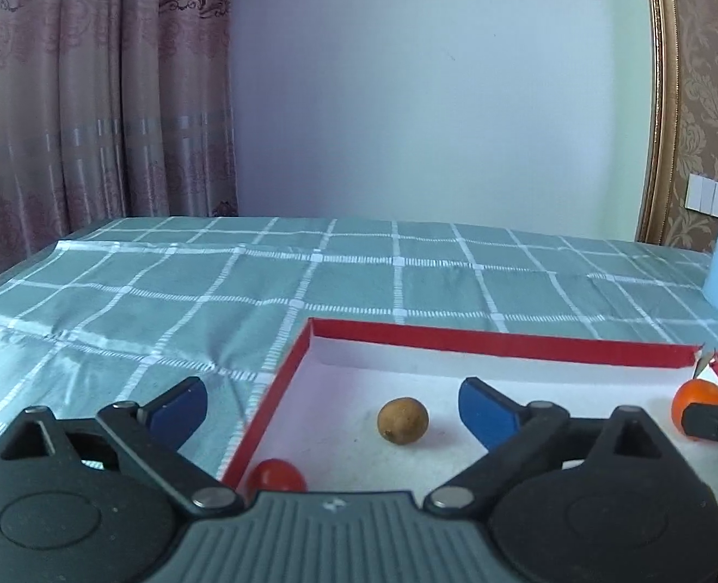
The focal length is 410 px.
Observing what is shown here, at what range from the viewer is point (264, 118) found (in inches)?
45.34

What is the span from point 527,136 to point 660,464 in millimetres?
1067

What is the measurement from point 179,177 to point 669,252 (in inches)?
48.97

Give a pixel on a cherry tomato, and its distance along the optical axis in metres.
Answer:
(276, 476), 0.163 metres

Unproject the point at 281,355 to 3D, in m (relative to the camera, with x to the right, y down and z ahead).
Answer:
(-0.056, 0.046, 0.287)

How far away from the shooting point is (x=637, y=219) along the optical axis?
911 mm

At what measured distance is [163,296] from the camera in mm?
358

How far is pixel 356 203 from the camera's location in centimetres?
117.8

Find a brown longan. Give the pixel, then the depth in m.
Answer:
(403, 421), 0.200 m

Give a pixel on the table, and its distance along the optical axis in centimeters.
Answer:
[663,287], 42.1 centimeters

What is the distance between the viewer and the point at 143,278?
389 millimetres

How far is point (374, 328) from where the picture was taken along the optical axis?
10.49 inches

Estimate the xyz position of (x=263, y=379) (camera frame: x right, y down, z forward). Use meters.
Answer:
(-0.063, 0.059, 0.261)

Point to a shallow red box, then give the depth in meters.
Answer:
[482, 342], 0.259 meters

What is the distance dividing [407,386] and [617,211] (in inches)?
39.36

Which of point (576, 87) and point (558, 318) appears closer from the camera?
point (558, 318)

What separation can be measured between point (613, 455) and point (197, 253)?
465 millimetres

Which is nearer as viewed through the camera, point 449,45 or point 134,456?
point 134,456

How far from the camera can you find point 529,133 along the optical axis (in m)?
0.945

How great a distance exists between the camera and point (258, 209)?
128.5cm

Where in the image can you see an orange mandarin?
(697,399)

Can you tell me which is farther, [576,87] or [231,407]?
[576,87]
